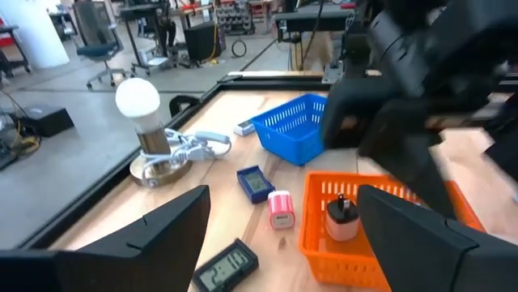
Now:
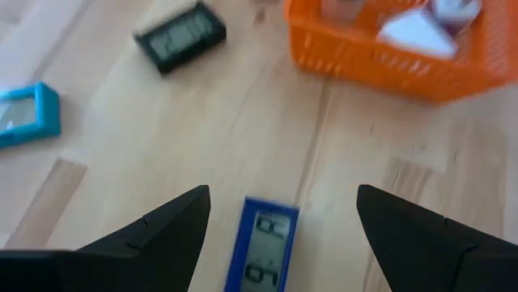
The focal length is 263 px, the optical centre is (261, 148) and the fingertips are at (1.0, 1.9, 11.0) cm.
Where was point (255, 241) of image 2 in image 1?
out of view
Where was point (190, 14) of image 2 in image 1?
[229, 250]
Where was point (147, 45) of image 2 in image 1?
[198, 278]
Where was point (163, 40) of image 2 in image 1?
[210, 273]
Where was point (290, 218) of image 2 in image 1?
out of view
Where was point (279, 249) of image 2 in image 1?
out of view
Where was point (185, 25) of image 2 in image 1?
[227, 259]
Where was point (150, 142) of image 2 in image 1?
out of view
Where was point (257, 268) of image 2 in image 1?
out of view
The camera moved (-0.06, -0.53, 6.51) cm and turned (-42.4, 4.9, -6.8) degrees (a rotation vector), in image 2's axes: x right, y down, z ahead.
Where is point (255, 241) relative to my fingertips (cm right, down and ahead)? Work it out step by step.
In image 1: out of view, so can't triangulate
Depth by eye ≈ 16.0 cm
Right of the camera = (x - centre x) * depth / focal length = (255 - 261) * 16.0 / 263 = -0.4 cm
Down from the camera = (y - centre y) * depth / focal length = (241 - 148) * 16.0 / 263 = 5.7 cm
Offset = (right, down, depth) - fingertips = (-0.4, 5.7, 16.0) - (1.0, 1.9, 11.0) = (-1.4, 3.8, 5.0) cm
Between the fingers? no
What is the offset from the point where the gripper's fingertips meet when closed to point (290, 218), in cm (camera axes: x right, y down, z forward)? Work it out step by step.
In image 1: out of view, so can't triangulate
Depth by eye ≈ 16.7 cm
Right of the camera = (x - centre x) * depth / focal length = (290 - 261) * 16.7 / 263 = 1.8 cm
Down from the camera = (y - centre y) * depth / focal length = (218 - 148) * 16.7 / 263 = 4.4 cm
Offset = (right, down, depth) - fingertips = (1.8, 4.4, 16.7) - (1.0, 1.9, 11.0) = (0.8, 2.5, 5.7) cm
Between the fingers? no
